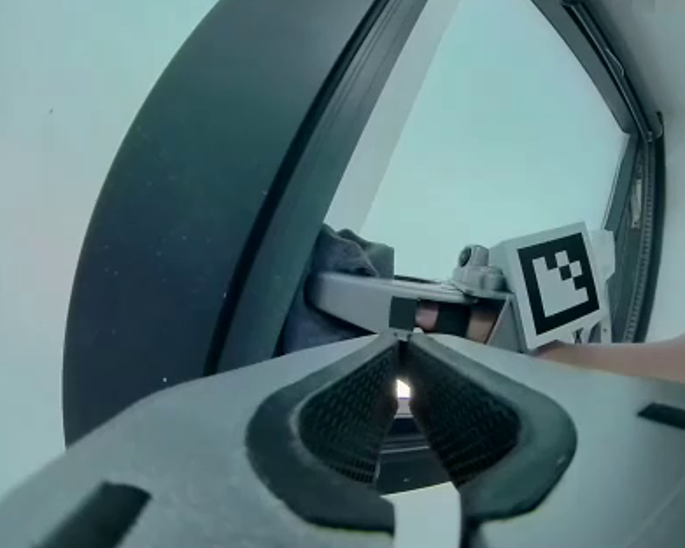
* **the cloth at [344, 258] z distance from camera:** 0.19 metres.
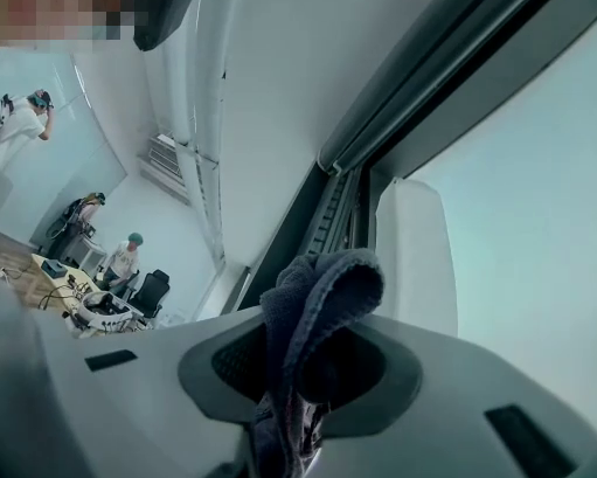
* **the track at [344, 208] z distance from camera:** 0.20 metres.
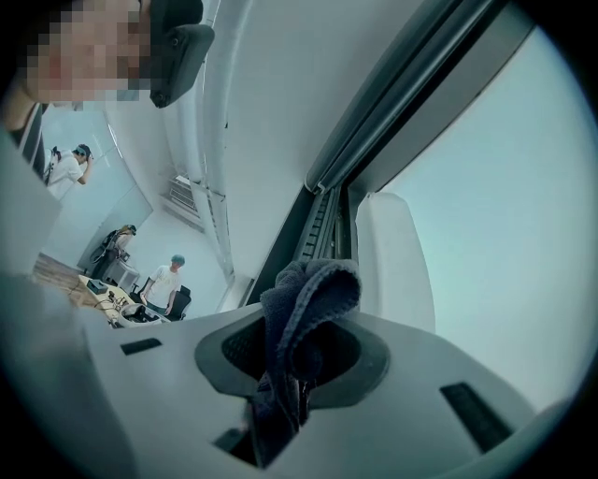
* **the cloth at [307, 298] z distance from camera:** 0.07 metres.
